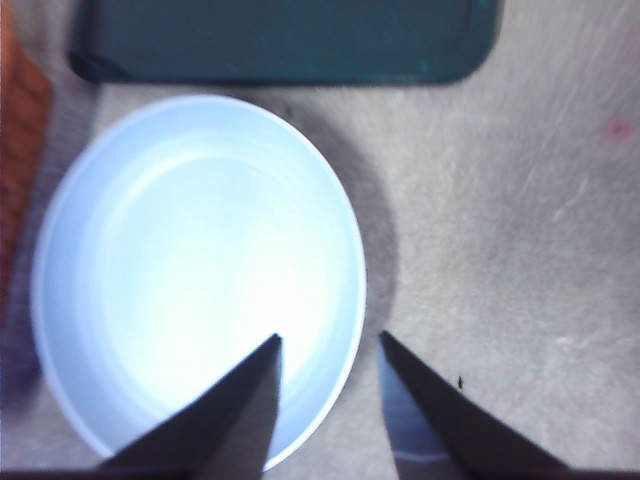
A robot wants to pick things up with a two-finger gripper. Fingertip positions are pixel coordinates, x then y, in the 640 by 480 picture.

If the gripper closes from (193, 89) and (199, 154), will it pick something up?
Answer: Yes

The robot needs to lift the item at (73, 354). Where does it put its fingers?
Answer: [[208, 152], [212, 92]]

